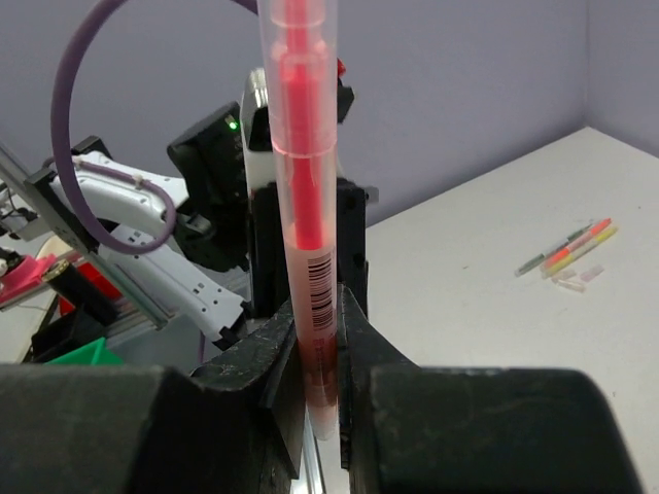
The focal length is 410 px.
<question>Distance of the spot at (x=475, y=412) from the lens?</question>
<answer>Roughly 3.1cm.</answer>
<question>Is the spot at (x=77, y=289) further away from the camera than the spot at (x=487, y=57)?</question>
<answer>yes</answer>
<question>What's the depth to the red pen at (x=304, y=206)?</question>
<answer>It's 7.9cm away.</answer>
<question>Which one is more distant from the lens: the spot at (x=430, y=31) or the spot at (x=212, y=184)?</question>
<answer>Farther: the spot at (x=430, y=31)</answer>
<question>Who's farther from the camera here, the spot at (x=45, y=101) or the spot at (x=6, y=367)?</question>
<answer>That's the spot at (x=45, y=101).</answer>
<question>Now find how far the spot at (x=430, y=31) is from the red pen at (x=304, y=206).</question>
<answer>Estimated: 73.3cm.</answer>
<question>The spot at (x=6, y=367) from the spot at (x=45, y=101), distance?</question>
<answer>Somewhere around 76.6cm.</answer>
